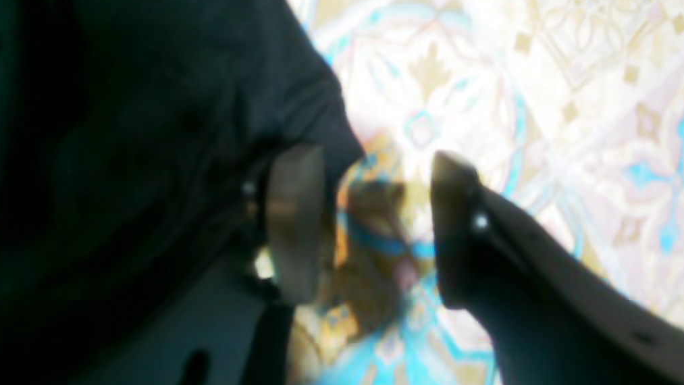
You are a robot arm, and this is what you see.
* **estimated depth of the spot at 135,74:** 11.0 centimeters
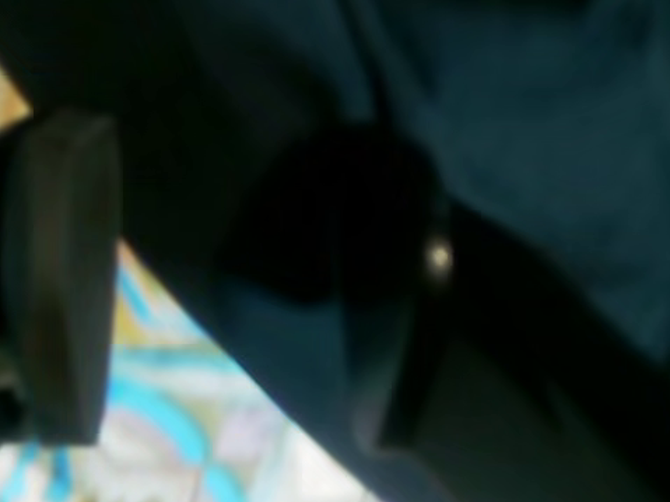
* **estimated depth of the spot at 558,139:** 14.9 centimeters
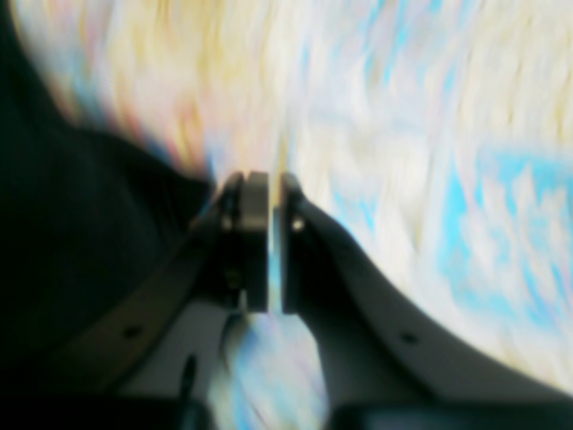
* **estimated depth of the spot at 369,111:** 16.5 centimeters
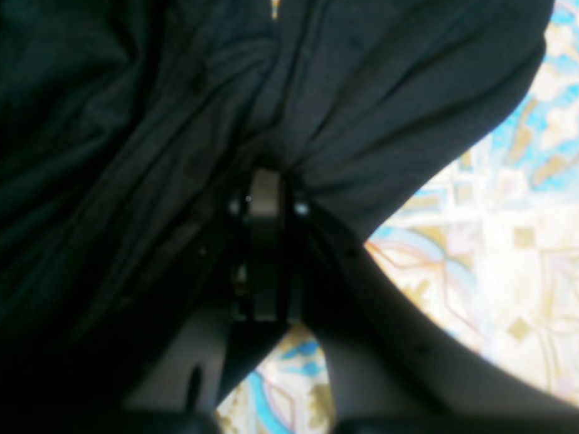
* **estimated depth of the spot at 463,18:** 11.1 centimeters
